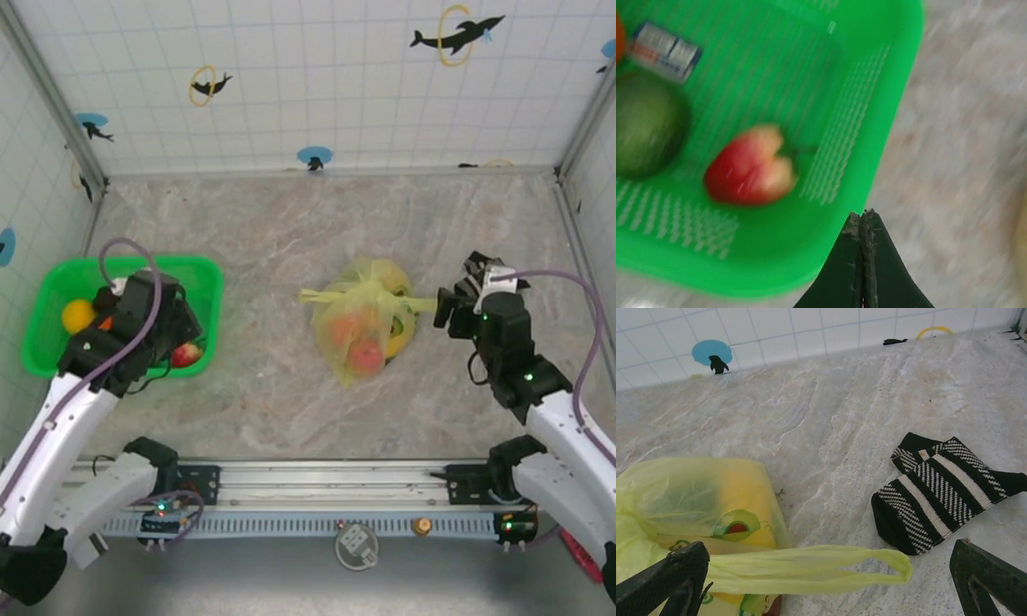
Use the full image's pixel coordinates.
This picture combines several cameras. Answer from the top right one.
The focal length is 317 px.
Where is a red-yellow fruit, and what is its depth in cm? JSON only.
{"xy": [751, 166], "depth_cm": 22.7}
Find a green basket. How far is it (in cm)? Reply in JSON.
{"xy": [884, 112], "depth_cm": 21.8}
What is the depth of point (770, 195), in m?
0.231
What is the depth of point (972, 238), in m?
0.328
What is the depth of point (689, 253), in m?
0.169
